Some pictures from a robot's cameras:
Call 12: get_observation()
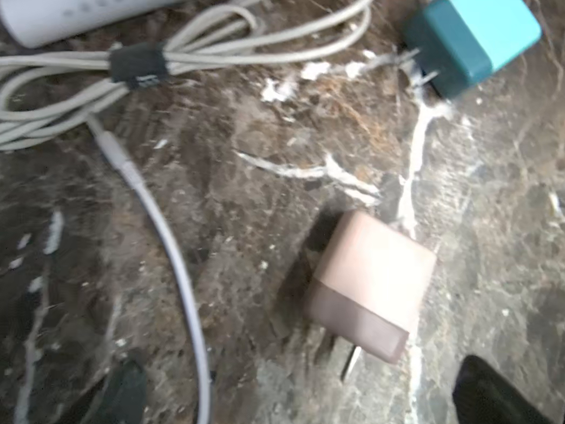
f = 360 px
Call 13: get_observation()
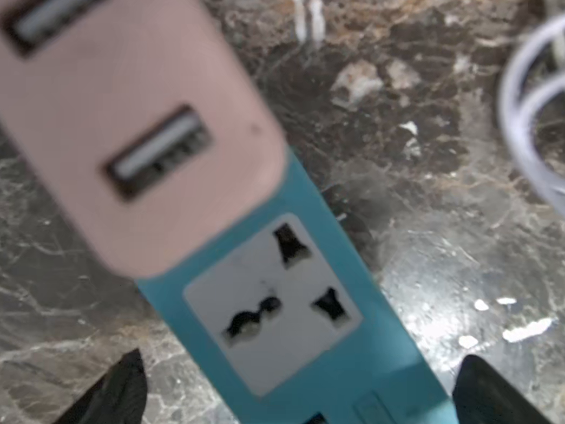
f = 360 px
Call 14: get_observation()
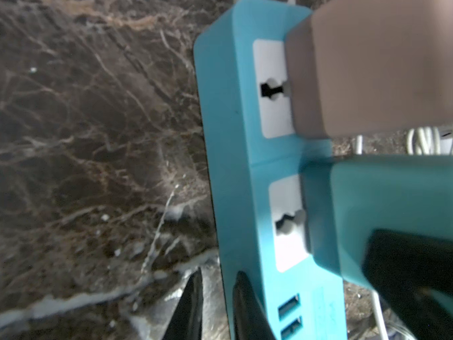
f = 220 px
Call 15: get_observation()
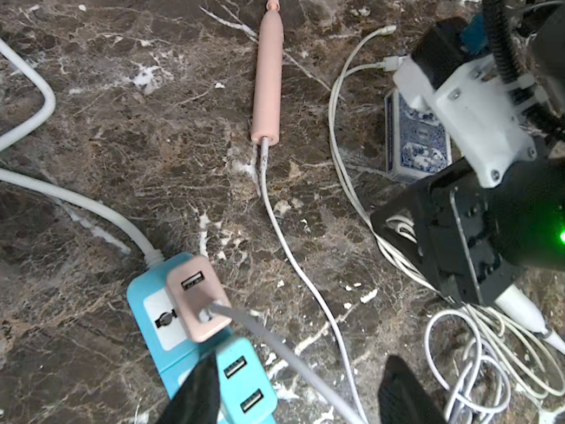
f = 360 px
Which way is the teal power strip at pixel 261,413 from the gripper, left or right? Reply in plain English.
Left!

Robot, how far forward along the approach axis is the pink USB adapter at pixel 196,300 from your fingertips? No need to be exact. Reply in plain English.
Still 8 centimeters.

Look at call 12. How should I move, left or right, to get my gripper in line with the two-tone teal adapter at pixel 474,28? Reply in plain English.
That's right.

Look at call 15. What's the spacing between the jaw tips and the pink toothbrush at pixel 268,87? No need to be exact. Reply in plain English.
roughly 27 centimeters

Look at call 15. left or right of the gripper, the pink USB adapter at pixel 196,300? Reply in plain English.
Should be left.

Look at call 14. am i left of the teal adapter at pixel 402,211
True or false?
true

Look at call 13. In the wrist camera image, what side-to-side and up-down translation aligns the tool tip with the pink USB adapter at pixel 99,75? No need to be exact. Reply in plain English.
Translate 2 centimeters to the left and 8 centimeters up.

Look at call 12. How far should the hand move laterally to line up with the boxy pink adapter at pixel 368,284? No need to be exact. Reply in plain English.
Looks like 3 centimeters to the right.

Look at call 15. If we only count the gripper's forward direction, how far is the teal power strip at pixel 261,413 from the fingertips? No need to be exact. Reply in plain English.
5 centimeters forward.

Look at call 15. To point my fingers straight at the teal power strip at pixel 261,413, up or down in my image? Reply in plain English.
It has to go down to point at the teal power strip at pixel 261,413.

